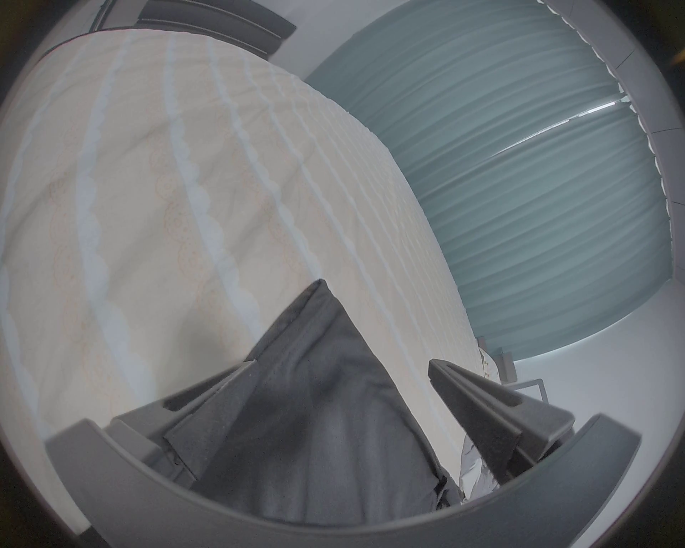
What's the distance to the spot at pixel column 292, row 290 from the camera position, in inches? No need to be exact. About 6 inches
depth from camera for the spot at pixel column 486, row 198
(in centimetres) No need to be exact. About 102 centimetres
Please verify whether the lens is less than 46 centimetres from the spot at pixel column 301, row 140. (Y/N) Y
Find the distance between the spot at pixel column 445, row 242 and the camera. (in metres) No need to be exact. About 1.27 metres
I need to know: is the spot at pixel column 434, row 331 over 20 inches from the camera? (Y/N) N
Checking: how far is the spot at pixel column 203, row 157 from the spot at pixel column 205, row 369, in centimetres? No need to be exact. About 16 centimetres
